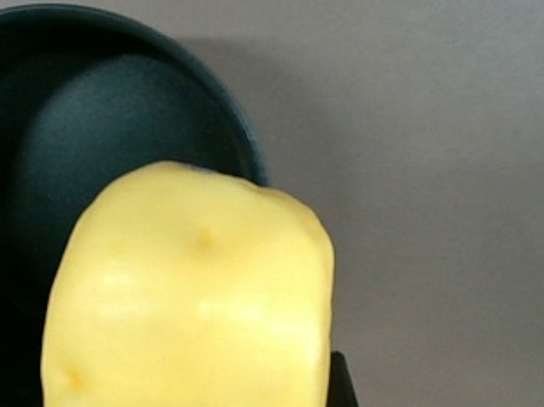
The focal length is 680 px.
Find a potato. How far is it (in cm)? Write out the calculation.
Position in the image: (188, 355)
Edges: (41, 355), (329, 366)
Apparent size = √((329 − 41)² + (366 − 355)²) = 288 px
True size ≈ 5.3 cm
Distance = focal length × true size ÷ apparent size = 680 × 5.3 ÷ 288 = 12.5 cm
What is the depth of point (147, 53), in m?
0.32
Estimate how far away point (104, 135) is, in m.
0.33
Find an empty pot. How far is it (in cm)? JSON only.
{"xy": [42, 198], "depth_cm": 33.4}
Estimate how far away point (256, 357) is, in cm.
12.1
